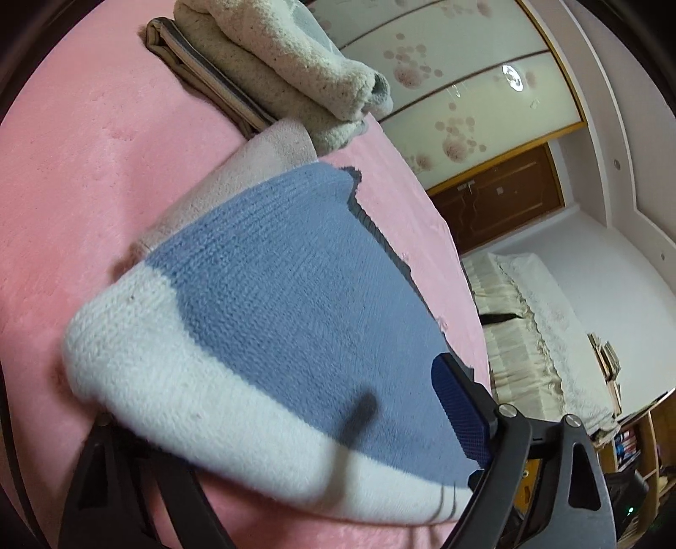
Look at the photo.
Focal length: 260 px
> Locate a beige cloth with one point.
(258, 165)
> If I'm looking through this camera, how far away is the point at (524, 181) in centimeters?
220.7 cm
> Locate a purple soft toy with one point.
I can't answer that: there isn't a purple soft toy in the photo.
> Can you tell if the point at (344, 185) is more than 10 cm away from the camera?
yes
